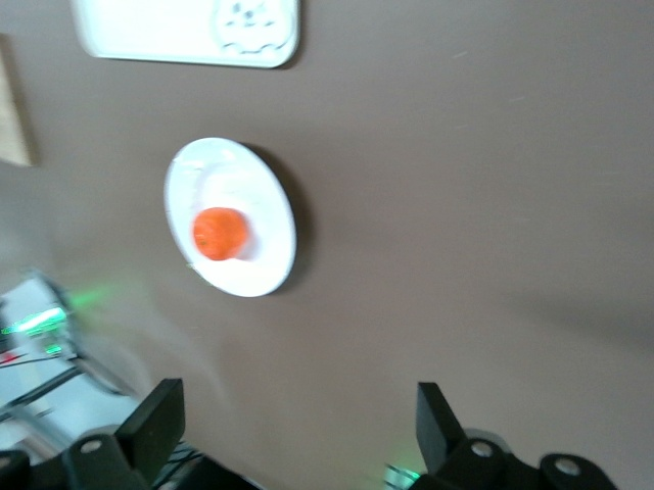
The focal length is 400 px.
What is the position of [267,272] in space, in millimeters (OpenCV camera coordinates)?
(-87, 35, 551)

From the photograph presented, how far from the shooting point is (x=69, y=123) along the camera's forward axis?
2.277 ft

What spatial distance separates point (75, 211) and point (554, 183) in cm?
84.2

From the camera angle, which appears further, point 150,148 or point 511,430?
point 150,148

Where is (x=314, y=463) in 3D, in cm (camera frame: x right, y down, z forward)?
(-2.7, 38.1, 68.8)

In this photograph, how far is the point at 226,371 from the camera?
722mm

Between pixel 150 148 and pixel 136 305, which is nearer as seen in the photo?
pixel 150 148

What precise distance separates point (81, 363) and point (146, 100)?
2.655 ft

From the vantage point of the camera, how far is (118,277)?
797 millimetres

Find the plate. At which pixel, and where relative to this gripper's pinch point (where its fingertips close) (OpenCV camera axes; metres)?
[269,221], offset (-0.070, -0.094, 0.369)

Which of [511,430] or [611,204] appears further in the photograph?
[511,430]

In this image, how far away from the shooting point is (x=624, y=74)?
0.308m

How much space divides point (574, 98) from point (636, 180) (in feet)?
0.280

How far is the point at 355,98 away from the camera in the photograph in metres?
0.423

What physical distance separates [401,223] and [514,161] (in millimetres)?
133

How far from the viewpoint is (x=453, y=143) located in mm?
390

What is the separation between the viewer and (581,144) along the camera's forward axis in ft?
1.107

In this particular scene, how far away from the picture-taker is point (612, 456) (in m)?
0.419

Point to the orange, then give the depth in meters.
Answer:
(219, 234), 0.524 meters
